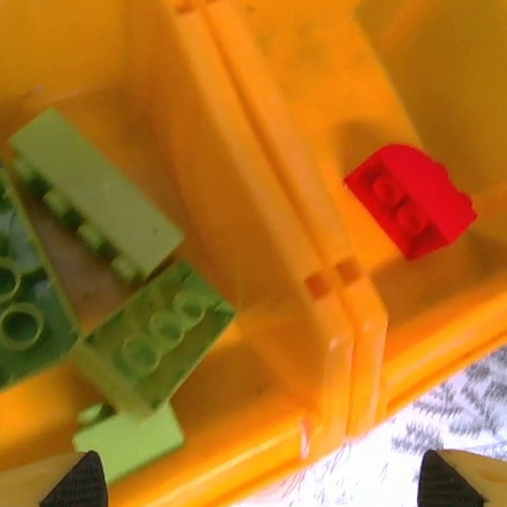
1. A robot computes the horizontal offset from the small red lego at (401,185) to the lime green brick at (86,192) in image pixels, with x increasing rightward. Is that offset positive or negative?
negative
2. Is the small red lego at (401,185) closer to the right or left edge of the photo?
right
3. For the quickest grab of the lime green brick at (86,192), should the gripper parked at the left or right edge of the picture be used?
left
